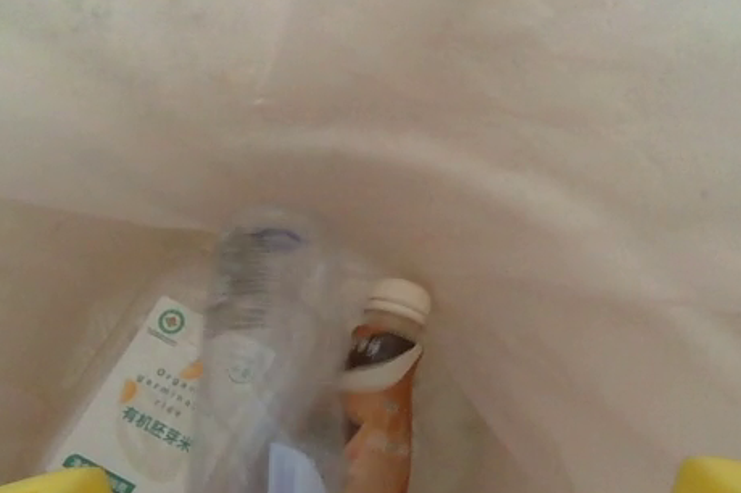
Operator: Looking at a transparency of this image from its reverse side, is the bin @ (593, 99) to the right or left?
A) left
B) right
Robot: A
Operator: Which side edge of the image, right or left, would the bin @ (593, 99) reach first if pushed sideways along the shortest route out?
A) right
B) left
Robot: A
